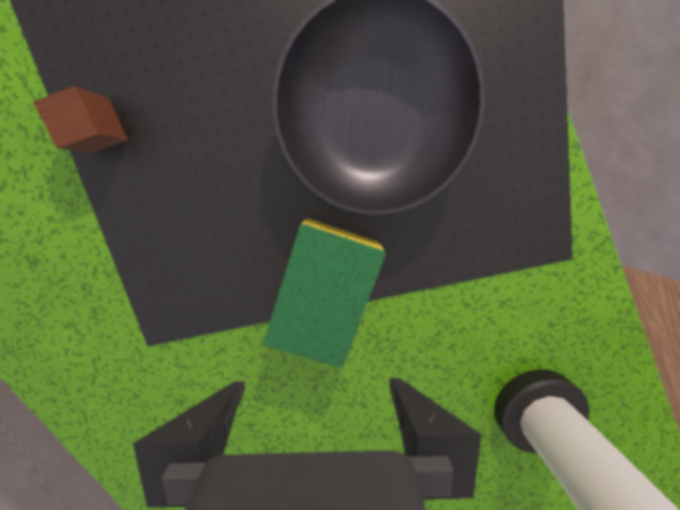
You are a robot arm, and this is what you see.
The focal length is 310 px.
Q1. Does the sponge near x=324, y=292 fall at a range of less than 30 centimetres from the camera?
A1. yes

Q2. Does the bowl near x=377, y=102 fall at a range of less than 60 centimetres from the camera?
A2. yes

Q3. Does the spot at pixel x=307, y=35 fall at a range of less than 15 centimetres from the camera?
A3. no

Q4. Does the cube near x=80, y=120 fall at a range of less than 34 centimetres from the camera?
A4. yes

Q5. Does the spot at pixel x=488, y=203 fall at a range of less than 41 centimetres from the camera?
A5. yes

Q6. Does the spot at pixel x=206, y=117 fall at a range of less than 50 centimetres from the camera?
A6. yes

